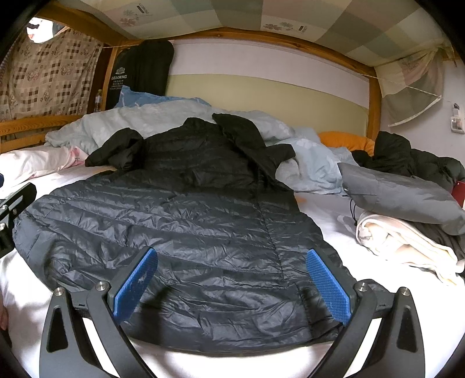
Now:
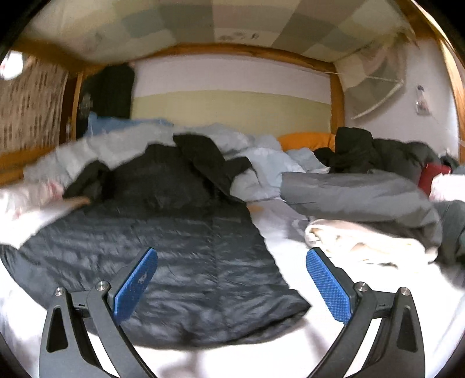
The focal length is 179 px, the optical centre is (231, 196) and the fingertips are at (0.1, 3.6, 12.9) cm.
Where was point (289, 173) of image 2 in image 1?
[345, 164]
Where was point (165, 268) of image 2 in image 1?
[219, 248]
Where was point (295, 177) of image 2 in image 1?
[352, 168]
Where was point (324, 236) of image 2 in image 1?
[375, 233]
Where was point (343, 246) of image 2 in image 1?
[389, 246]
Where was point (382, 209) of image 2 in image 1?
[432, 211]
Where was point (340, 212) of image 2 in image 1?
[396, 209]
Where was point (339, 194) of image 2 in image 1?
[397, 190]
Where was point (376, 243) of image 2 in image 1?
[420, 246]
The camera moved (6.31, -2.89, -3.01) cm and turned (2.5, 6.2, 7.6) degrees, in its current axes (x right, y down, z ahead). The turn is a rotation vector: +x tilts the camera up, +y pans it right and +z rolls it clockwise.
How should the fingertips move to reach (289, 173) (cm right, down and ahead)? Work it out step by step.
Match in image 1: (345, 164)
Lens distortion: too large to triangulate
Depth by eye ≈ 35.1 cm
Right of the camera ≈ 11.7 cm
Down from the camera ≈ -4.7 cm
From the fingertips = (right, down, depth) - fingertips = (11.7, -4.7, 35.1) - (0.1, 3.6, 12.9) = (11.6, -8.3, 22.2) cm
Between the fingers? no
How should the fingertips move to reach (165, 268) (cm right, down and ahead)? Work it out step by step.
Match in image 1: (219, 248)
Lens distortion: too large to triangulate
Depth by eye ≈ 22.2 cm
Right of the camera ≈ -9.2 cm
Down from the camera ≈ 10.0 cm
From the fingertips = (right, down, depth) - fingertips = (-9.2, 10.0, 22.2) - (0.1, 3.6, 12.9) = (-9.3, 6.4, 9.3) cm
Between the fingers? no
